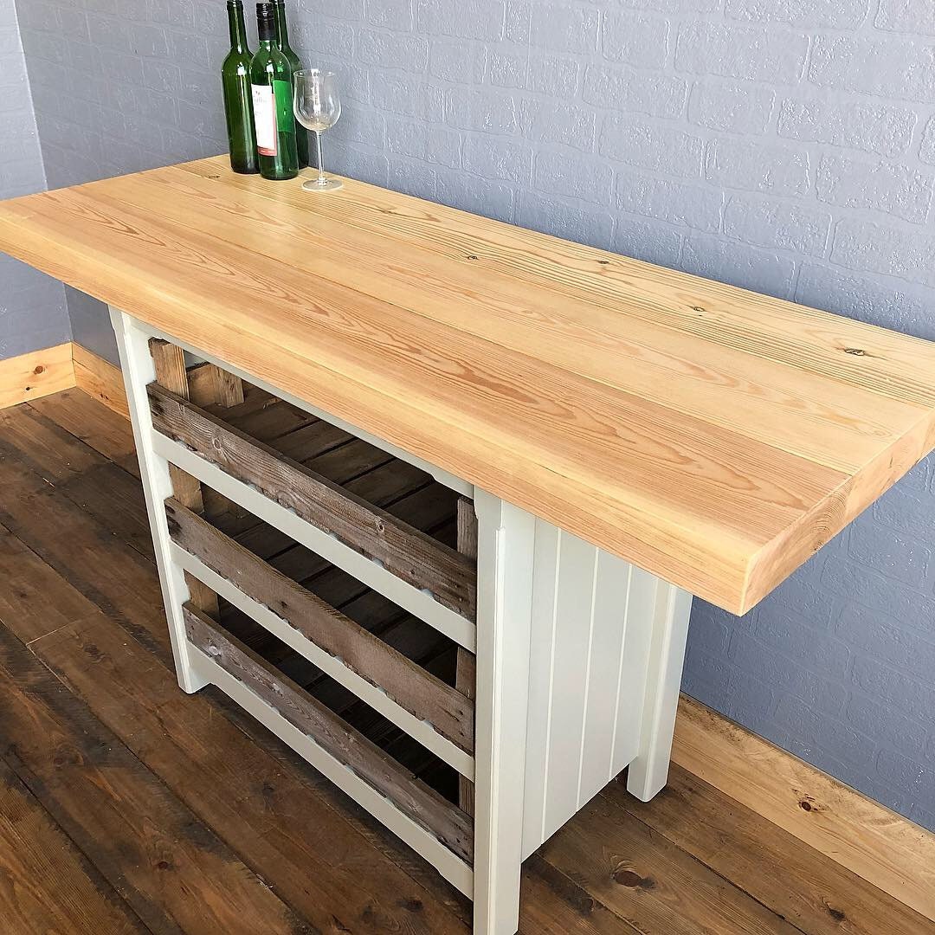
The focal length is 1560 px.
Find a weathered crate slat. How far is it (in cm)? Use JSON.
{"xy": [322, 502], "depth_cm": 242.1}
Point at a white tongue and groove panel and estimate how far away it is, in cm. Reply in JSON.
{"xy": [584, 674], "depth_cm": 247.1}
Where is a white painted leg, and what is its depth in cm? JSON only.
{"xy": [155, 487], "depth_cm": 278.5}
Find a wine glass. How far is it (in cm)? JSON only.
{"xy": [317, 115], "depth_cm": 280.9}
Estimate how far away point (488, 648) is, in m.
2.240
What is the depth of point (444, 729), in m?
2.399
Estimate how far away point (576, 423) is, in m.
2.039
